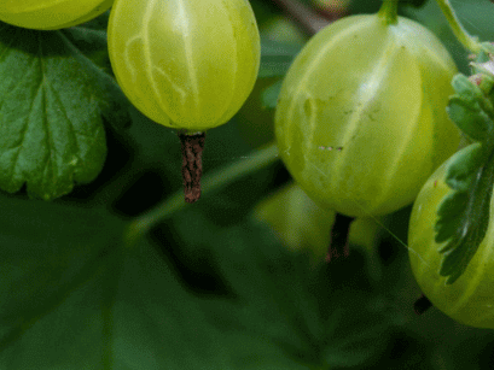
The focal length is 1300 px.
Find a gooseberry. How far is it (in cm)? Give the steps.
Location: (366, 113)
Endpoints: (335, 210), (397, 17)
Size in the image = sqrt((397 - 335)**2 + (210 - 17)**2) = 203 px
Actual size ~ 2.0 cm
Depth = focal length * actual size / size in the image = 1300 * 2.0 / 203 = 12.8 cm
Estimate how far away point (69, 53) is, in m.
0.14
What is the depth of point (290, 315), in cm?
20.9
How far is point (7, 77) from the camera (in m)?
0.13
